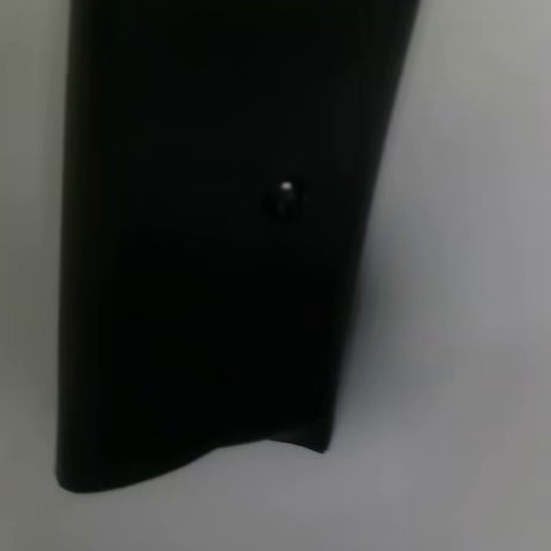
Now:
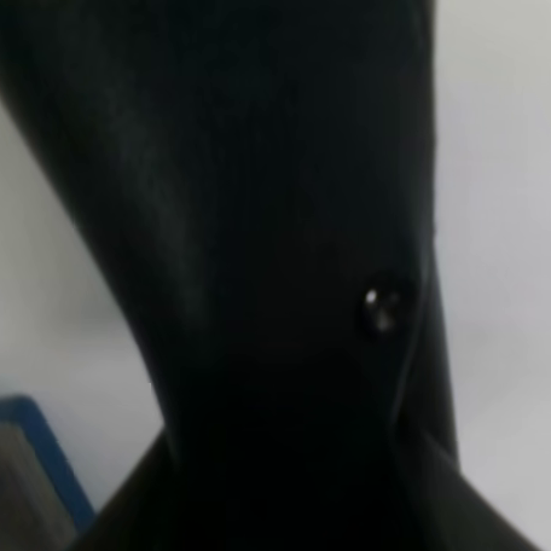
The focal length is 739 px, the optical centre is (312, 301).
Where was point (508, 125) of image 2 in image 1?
[435, 144]
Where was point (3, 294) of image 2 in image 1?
out of view
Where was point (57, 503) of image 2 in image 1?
out of view
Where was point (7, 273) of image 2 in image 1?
out of view
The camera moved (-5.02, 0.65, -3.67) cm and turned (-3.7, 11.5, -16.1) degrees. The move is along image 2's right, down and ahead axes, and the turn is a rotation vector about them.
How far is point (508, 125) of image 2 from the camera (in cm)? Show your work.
In image 1: (435, 144)
Lens distortion: small
With the camera's turn undone = (435, 144) rotated by (3.7, -11.5, 16.1) degrees = (333, 117)
Parallax in x = 333 - 508 = -175 px
Pixels from centre = 333 - 312 = 21 px
Depth = (focal length * move right - pixels from centre * move ahead) / parallax = (739 * (-5.02) - 21 * (-3.67)) / (-175) = (-3709.78 - (-77.07)) / (-175) = -3632.71 / (-175) = 20.8 cm
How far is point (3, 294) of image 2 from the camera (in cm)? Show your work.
In image 1: out of view, so can't triangulate
Estimated depth: about 25.2 cm
